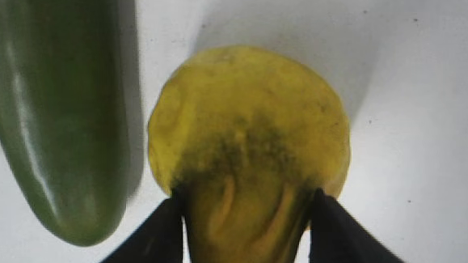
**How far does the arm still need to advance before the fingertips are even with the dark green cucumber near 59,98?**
0.039 metres or so.

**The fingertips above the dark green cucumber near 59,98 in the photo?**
No.

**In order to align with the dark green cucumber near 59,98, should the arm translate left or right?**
I'm going with left.

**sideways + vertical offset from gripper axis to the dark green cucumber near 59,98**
It's 0.066 metres to the left and 0.028 metres up.

